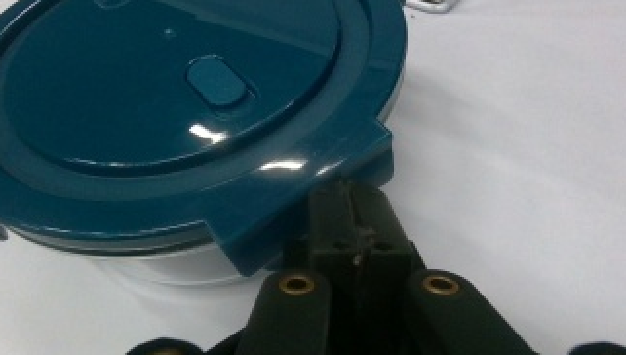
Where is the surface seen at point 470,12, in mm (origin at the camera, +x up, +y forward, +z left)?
(93, 246, -89)

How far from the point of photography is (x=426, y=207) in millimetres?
171

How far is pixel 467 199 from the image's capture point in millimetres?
172

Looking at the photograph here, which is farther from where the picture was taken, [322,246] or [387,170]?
[387,170]

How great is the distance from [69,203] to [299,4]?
0.284ft

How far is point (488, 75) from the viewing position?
0.704 feet

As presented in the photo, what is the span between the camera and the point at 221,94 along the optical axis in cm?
9.9

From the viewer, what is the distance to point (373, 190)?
3.54 inches

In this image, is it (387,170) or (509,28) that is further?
(509,28)

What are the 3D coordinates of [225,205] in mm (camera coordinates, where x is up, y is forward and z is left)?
(-6, 84, 18)

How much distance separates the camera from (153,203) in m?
0.086

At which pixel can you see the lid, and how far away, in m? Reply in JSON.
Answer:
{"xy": [172, 92], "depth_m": 0.106}

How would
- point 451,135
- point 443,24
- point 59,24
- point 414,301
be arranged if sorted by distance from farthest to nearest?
point 443,24 > point 451,135 > point 59,24 > point 414,301

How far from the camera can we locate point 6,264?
0.170m

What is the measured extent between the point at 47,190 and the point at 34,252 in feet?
0.340

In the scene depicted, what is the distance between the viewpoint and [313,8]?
12.9cm

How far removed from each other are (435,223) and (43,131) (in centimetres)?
13.4

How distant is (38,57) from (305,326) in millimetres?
123
